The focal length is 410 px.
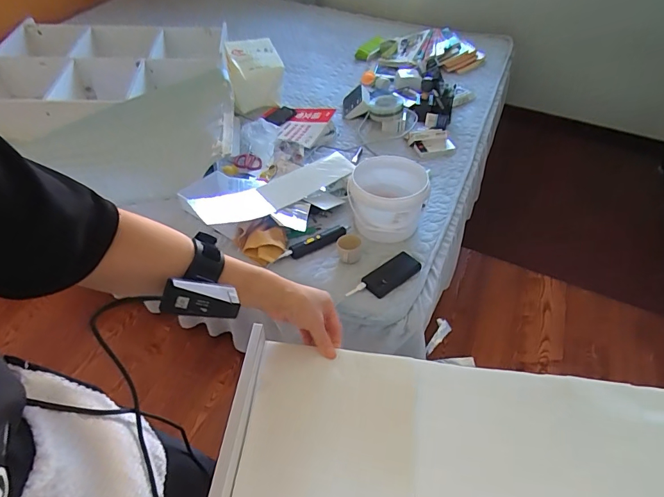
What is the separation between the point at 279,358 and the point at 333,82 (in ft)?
4.746

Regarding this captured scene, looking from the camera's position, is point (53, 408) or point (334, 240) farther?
point (334, 240)

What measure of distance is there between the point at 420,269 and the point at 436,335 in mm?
480

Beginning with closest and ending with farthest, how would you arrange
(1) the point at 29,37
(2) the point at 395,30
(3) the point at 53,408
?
(3) the point at 53,408 < (1) the point at 29,37 < (2) the point at 395,30

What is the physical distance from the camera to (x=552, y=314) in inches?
58.81

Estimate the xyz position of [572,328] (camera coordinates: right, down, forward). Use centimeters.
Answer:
(84.1, 28.0, 145.4)

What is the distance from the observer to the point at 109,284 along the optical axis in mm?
369

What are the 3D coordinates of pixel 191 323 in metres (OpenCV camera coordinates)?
(-0.455, 0.245, 1.348)

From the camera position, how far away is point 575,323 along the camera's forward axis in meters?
1.459

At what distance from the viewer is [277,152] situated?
1.336 metres

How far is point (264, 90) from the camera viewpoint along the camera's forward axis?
1.470 meters

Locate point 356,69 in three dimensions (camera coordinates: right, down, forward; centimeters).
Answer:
(10.6, -77.0, 178.2)

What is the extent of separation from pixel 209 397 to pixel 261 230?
56.6 cm

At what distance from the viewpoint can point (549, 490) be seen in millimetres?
471

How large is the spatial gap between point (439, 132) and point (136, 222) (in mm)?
1231

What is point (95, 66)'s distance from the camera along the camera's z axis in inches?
60.40

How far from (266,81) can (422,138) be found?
56.9 centimetres

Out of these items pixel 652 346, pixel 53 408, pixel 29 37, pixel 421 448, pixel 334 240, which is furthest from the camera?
pixel 29 37

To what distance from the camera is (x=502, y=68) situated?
6.130 feet

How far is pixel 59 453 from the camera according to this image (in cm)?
30.2

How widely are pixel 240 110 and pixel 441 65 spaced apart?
0.908 meters

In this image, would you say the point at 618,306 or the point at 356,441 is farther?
the point at 618,306
